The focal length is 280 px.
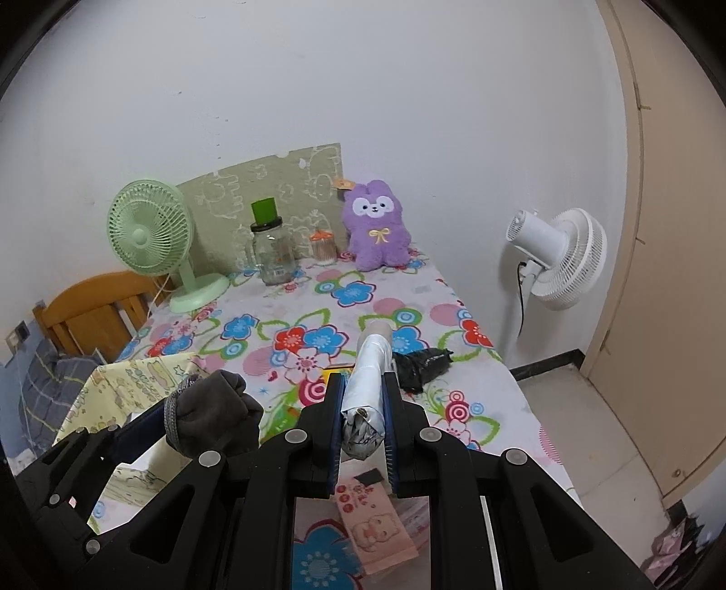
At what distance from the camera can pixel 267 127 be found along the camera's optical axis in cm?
53.7

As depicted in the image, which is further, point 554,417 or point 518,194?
point 554,417

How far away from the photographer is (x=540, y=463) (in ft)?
0.65

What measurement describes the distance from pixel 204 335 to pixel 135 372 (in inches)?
8.35

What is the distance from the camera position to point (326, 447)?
0.07 metres

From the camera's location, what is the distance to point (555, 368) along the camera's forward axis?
1131mm

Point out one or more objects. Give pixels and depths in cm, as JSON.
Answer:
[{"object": "white pedestal fan", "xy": [558, 256], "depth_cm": 56.5}]

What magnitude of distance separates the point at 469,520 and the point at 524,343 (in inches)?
46.07

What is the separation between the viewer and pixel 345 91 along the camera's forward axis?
1.672 feet

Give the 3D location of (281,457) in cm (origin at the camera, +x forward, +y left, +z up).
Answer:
(6.9, 2.2, -4.1)

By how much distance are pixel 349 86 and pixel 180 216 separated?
477mm

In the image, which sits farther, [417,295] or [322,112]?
[322,112]

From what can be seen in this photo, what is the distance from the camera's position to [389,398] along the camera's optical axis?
9.8cm

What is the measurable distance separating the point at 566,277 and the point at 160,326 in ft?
3.13

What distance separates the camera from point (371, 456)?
229 mm

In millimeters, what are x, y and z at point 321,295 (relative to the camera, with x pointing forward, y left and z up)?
(533, 75, 30)

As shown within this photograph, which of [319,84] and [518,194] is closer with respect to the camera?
[319,84]

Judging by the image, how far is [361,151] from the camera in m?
0.60
